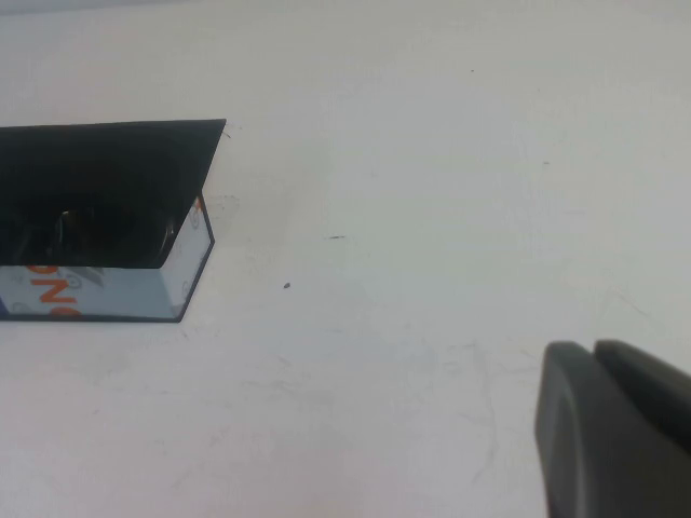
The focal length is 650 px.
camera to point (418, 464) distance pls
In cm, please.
Maybe 26 centimeters.
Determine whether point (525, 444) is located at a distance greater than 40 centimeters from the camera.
Nope
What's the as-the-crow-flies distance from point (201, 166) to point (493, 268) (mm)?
Best guess: 173 millimeters.
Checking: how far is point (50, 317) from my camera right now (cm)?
That's 35 centimeters.
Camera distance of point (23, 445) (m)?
I'd say 0.29 meters.
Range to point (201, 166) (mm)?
About 370 millimeters from the camera.
